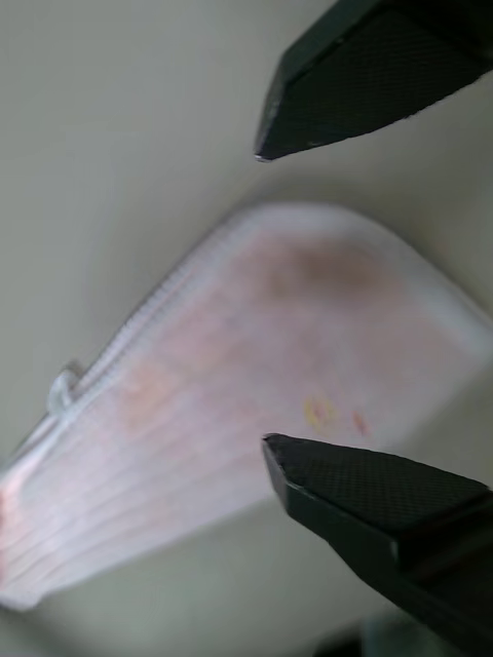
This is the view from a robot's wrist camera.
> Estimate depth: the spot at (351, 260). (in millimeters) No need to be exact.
I'd estimate 159 mm.
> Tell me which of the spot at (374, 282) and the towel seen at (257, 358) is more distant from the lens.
The towel seen at (257, 358), by depth.
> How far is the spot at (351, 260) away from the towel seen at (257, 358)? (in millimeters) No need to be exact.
Close to 62 mm.
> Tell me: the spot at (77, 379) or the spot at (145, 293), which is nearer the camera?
That would be the spot at (145, 293).
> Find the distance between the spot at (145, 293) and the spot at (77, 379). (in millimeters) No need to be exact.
The distance is about 93 mm.
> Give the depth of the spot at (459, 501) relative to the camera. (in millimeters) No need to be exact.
63 mm or so.
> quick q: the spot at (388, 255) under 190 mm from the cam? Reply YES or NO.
YES
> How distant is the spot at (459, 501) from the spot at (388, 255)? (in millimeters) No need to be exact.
Just about 107 mm.
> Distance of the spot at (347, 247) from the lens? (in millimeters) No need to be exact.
Looks like 158 mm.
